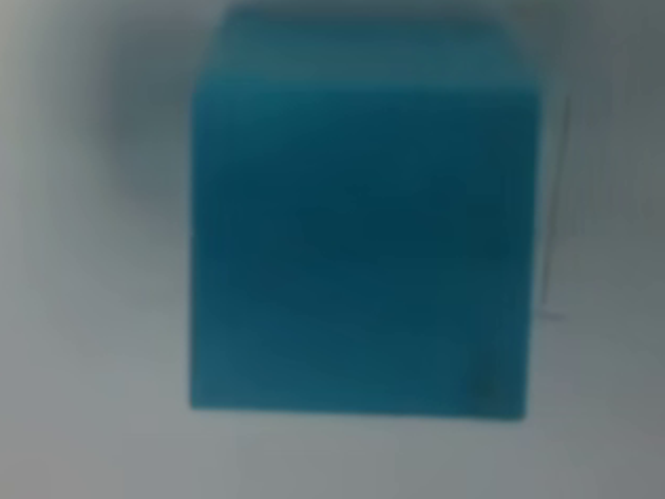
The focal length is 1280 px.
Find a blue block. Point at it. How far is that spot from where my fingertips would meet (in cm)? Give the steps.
Where the fingertips would meet: pixel (295, 381), depth ≈ 12.0 cm
Blue block: pixel (364, 144), depth ≈ 14.8 cm
Ahead = object depth − fingertip depth = 14.8 − 12.0 = 2.8 cm
Right of the fingertips ≈ 0.9 cm
Down from the fingertips ≈ -2.0 cm
Straight-line distance = √(ahead² + right² + down²) = √(2.8² + 0.9² + (-2.0)²) = 3.6 cm
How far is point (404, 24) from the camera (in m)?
0.183
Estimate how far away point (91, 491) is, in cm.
19.8
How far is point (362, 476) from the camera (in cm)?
19.6
